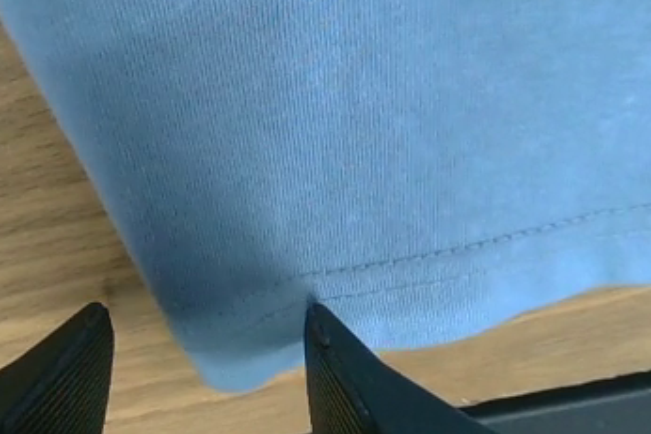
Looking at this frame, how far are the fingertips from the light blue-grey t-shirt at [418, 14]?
0.073 m

